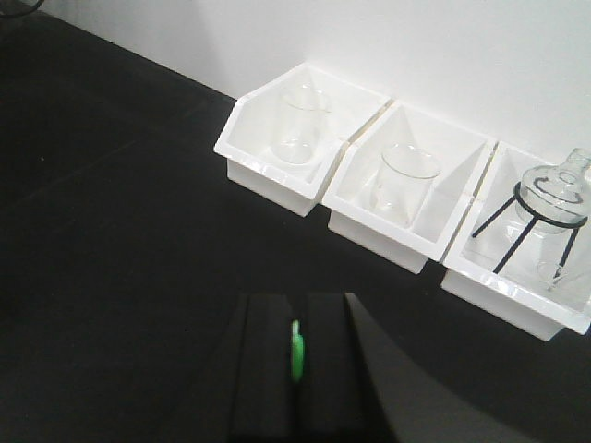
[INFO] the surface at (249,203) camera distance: 62 cm
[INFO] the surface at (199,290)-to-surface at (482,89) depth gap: 14 cm
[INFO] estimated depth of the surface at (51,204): 55 cm
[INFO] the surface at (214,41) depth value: 80 cm
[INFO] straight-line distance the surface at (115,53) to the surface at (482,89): 67 cm
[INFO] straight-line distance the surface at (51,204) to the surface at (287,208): 29 cm
